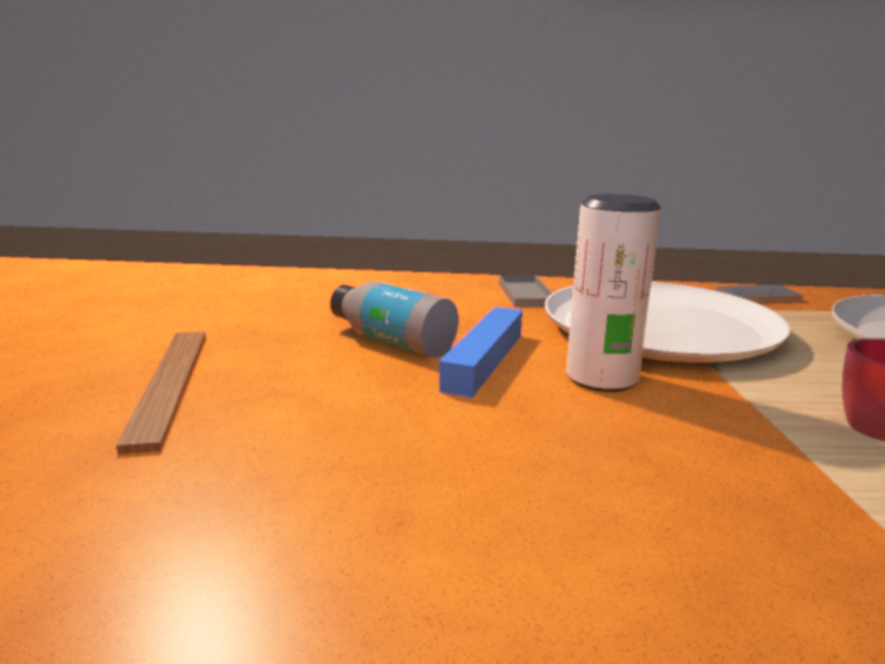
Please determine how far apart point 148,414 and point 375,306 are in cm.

Approximately 19.1 centimetres.

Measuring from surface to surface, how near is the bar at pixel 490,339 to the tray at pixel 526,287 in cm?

Approximately 8.0 centimetres.

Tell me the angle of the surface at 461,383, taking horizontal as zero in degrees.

Approximately 90°.

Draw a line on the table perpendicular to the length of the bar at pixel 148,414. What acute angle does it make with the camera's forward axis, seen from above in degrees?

Approximately 79°.

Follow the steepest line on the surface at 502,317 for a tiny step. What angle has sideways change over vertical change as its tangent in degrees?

Approximately 90°.

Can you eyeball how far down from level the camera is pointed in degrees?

Approximately 19°.

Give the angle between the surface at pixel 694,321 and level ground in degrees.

Approximately 0°.

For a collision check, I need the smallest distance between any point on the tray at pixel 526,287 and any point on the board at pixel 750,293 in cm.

Approximately 18.7 centimetres.

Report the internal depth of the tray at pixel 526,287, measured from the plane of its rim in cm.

Approximately 0.8 centimetres.

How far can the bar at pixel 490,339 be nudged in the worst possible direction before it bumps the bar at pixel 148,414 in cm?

Approximately 17.5 centimetres.

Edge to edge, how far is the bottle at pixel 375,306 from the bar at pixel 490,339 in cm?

Approximately 1.5 centimetres.

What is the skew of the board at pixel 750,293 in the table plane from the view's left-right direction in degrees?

Approximately 9°.

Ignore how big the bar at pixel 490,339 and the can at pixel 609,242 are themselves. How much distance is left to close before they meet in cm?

Approximately 5.3 centimetres.

